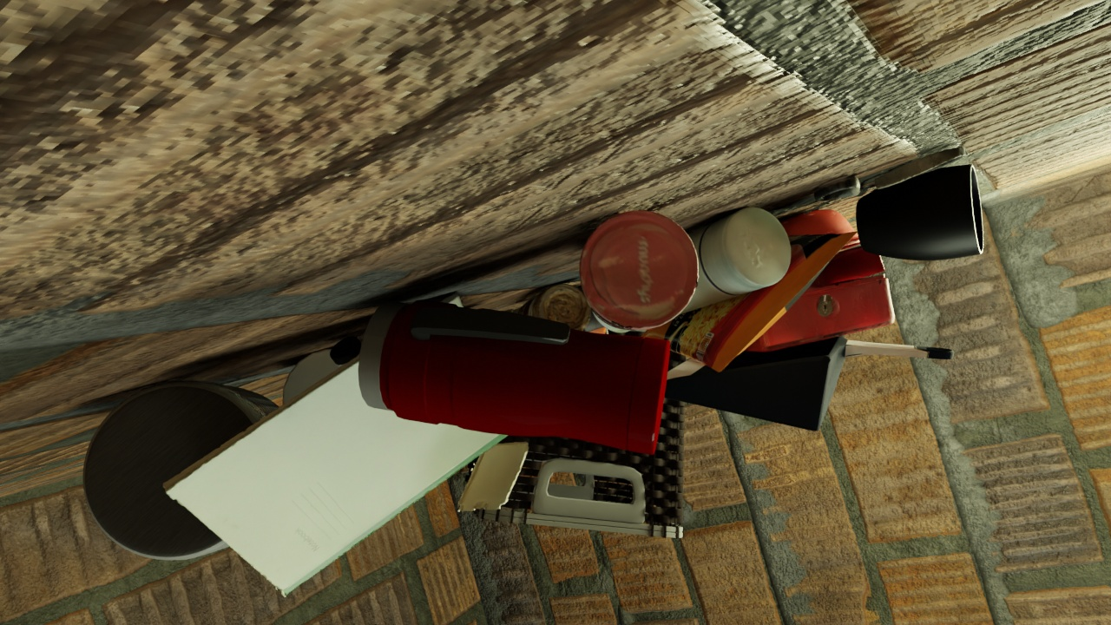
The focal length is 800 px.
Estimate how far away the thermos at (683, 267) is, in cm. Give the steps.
Edge pixels: (583, 290), (781, 224)
Actual span across the view: about 19.1 cm
Span in pixels = sqrt((781 - 583)^2 + (290 - 224)^2) = 209 px
Depth = focal length * actual span / span in pixels = 800 * 19.1 / 209 = 73.1 cm
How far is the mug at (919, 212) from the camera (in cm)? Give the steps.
Edge pixels: (856, 212), (982, 212)
Actual span across the view: about 12.0 cm
Span in pixels = 982 - 856 = 126 px
Depth = focal length * actual span / span in pixels = 800 * 12.0 / 126 = 76.2 cm
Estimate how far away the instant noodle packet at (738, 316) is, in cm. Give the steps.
Edge pixels: (663, 338), (854, 232)
Actual span across the view: about 20.4 cm
Span in pixels = sqrt((854 - 663)^2 + (338 - 232)^2) = 218 px
Depth = focal length * actual span / span in pixels = 800 * 20.4 / 218 = 74.9 cm
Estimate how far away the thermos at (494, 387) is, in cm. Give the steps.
Edge pixels: (359, 354), (664, 395)
Actual span across the view: about 20.6 cm
Span in pixels = sqrt((664 - 359)^2 + (395 - 354)^2) = 308 px
Depth = focal length * actual span / span in pixels = 800 * 20.6 / 308 = 53.5 cm
